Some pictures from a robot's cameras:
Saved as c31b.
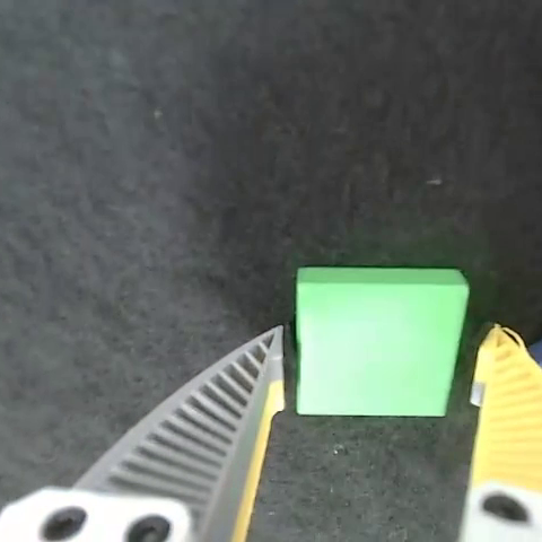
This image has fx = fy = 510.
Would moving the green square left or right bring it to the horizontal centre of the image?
left
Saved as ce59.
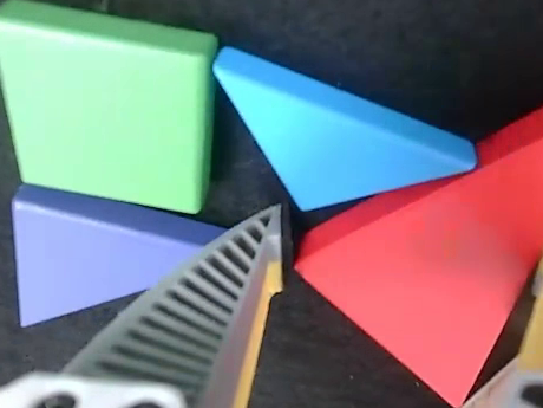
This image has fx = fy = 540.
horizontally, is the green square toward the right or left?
left
